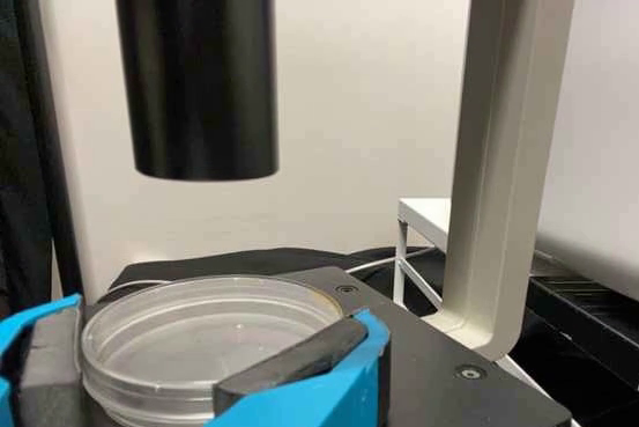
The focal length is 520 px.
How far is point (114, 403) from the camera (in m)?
0.158
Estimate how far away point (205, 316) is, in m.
0.207
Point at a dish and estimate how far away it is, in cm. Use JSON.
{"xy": [184, 348], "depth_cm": 18.2}
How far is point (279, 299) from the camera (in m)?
0.216
